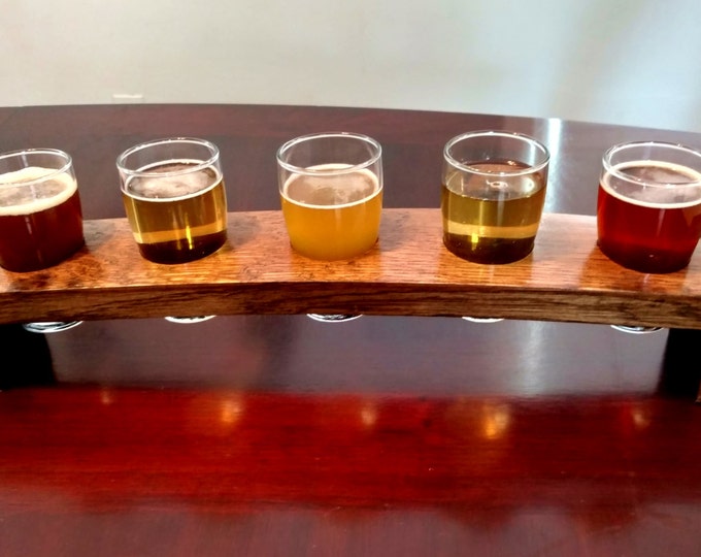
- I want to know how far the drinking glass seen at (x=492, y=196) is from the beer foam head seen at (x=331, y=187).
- 83 mm
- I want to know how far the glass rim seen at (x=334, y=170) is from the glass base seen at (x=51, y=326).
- 187 mm
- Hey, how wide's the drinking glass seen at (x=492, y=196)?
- 53 mm
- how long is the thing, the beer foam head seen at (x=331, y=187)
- 50 mm
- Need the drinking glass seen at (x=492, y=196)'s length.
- 99 mm
